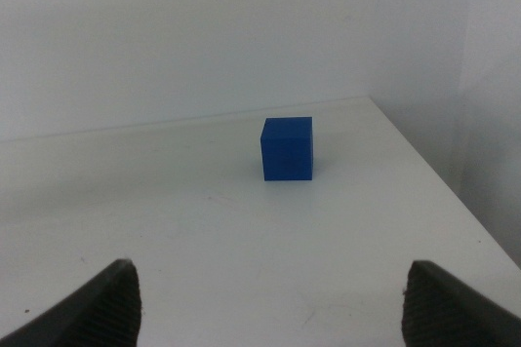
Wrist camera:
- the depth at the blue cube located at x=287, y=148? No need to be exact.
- From the lens, the blue cube located at x=287, y=148 is about 43 cm away.
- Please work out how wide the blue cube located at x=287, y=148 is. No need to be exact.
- The true width of the blue cube located at x=287, y=148 is 5 cm.
